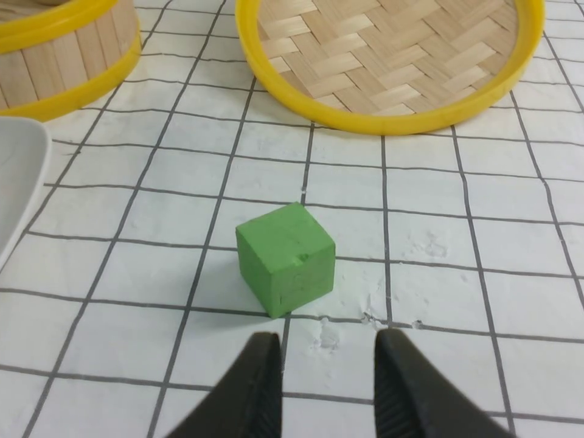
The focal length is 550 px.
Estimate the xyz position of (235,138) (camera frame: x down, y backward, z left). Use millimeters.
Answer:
(-53, -364, 37)

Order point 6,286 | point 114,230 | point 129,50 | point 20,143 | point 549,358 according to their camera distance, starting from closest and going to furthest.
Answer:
point 549,358
point 6,286
point 114,230
point 20,143
point 129,50

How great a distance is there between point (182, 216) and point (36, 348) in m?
0.100

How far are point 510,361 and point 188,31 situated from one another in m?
0.369

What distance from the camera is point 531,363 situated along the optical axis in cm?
24.3

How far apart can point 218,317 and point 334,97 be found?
7.70 inches

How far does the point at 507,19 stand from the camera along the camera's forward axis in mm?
431

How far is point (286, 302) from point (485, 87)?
0.224 metres

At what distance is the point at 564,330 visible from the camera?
0.840 feet

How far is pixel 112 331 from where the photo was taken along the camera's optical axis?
253 millimetres

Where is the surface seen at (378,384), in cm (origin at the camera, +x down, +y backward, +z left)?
(3.3, -10.9, -1.7)

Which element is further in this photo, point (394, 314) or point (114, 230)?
point (114, 230)

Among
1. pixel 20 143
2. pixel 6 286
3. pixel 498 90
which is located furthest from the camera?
pixel 498 90

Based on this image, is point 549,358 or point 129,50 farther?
point 129,50

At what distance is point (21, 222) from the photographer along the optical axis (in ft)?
0.906

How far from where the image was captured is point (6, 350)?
9.66 inches

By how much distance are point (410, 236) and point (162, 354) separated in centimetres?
14.4

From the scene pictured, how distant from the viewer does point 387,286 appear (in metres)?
0.274

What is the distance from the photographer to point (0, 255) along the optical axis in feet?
0.849

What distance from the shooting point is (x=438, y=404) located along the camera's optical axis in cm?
8.3

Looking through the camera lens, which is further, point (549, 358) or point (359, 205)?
point (359, 205)

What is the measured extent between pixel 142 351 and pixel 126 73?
24.7 cm

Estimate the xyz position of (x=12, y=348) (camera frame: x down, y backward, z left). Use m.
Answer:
(0.057, -0.247, 0.123)
